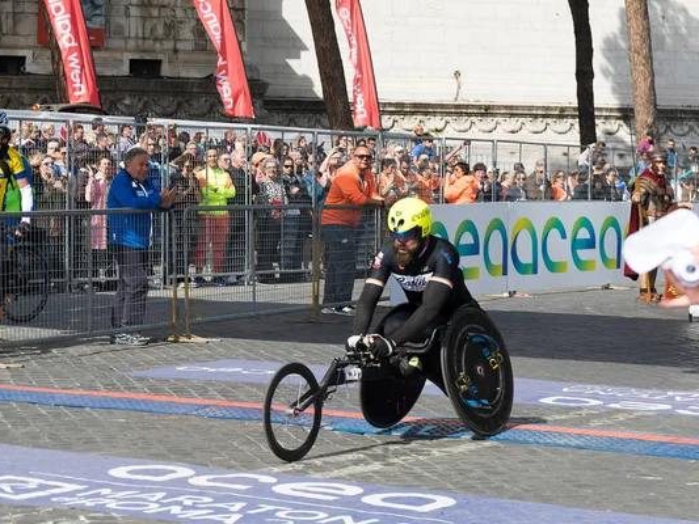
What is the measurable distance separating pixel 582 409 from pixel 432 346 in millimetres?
2216

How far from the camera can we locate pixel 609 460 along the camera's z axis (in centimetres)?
908

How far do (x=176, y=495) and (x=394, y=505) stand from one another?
1.11 metres

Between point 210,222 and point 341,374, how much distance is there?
6964 mm

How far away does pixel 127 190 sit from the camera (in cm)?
1478

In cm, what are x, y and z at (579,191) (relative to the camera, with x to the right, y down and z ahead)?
(366, -112, 2459)

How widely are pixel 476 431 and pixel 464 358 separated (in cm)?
48

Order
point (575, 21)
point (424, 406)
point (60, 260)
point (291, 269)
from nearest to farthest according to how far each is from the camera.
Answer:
point (424, 406) < point (60, 260) < point (291, 269) < point (575, 21)

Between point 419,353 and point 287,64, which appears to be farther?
point 287,64

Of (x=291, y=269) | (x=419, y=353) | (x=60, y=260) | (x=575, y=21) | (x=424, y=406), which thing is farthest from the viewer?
(x=575, y=21)

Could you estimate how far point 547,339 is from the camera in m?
15.9

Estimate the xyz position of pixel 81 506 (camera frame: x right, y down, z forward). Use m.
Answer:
(-1.31, 1.20, 7.55)

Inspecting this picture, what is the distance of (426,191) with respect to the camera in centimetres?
2127

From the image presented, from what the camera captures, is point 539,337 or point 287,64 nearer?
point 539,337

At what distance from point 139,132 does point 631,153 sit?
32.8ft

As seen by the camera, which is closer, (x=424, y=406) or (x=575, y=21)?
(x=424, y=406)

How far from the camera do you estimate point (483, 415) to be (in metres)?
9.62

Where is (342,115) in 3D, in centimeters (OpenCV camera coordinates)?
(-12, -259, 2730)

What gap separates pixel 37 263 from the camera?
45.2ft

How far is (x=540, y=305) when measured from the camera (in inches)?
781

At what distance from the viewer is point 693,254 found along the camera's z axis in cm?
353

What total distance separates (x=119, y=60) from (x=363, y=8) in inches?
289

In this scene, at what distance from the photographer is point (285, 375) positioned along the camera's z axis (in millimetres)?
8763
